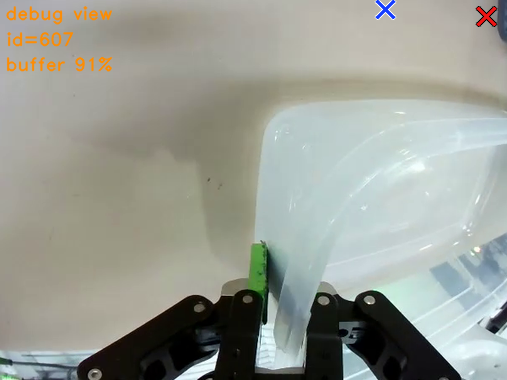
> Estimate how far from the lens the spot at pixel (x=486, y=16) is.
around 7.0 inches
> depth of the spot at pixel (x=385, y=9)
around 6.1 inches
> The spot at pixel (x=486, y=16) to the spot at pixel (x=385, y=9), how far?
around 5.1 inches
